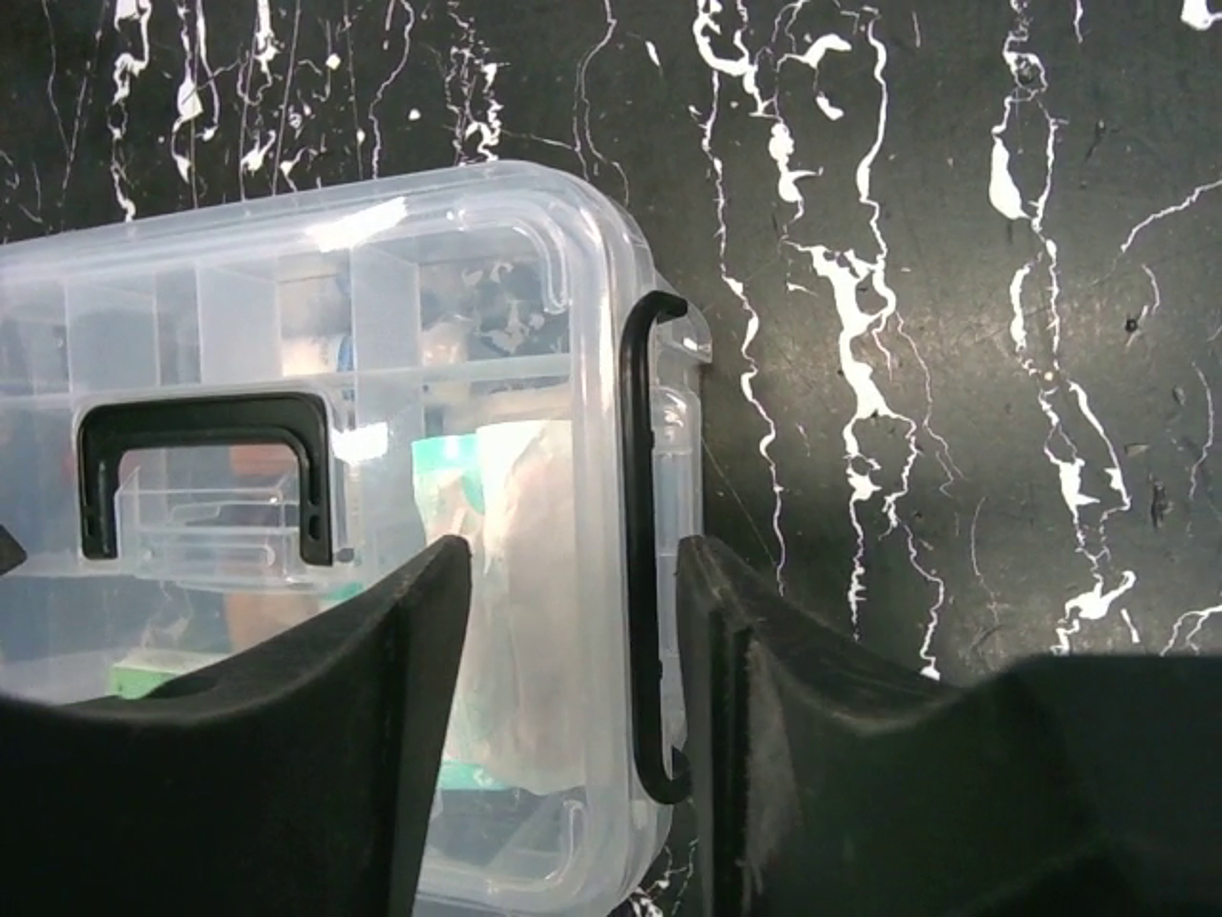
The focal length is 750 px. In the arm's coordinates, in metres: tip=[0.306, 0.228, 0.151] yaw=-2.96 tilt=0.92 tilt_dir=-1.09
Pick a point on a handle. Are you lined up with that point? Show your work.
Handle: pixel (277, 419)
Where the gripper would land if lowered straight down: (582, 546)
Error right in the image ≈ -0.073 m
Error up in the image ≈ 0.027 m
Image right, in the arm's axes = (cos(yaw), sin(yaw)) = (cos(-2.96), sin(-2.96)) = (-0.984, -0.181)
Image up, in the arm's axes = (-sin(yaw), cos(yaw)) = (0.181, -0.984)
Move = error right * image right + error up * image up = -0.073 * (-0.984, -0.181) + 0.027 * (0.181, -0.984) = (0.077, -0.013) m
New position = tip + move = (0.306, 0.228) + (0.077, -0.013) = (0.383, 0.215) m
Length of the move = sqrt(0.077^2 + (-0.013)^2) = 0.078 m
Lined up (within 0.02 m)? 0.078 >= 0.02, so no
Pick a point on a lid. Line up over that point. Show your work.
Lid: pixel (417, 323)
Where the gripper would land if lowered straight down: (582, 546)
Error right in the image ≈ -0.038 m
Error up in the image ≈ 0.048 m
Image right, in the arm's axes = (cos(yaw), sin(yaw)) = (cos(-2.96), sin(-2.96)) = (-0.984, -0.181)
Image up, in the arm's axes = (-sin(yaw), cos(yaw)) = (0.181, -0.984)
Move = error right * image right + error up * image up = -0.038 * (-0.984, -0.181) + 0.048 * (0.181, -0.984) = (0.046, -0.040) m
New position = tip + move = (0.306, 0.228) + (0.046, -0.040) = (0.352, 0.188) m
Length of the move = sqrt(0.046^2 + (-0.040)^2) = 0.061 m
Lined up before the move (within 0.02 m)? 0.061 >= 0.02, so no
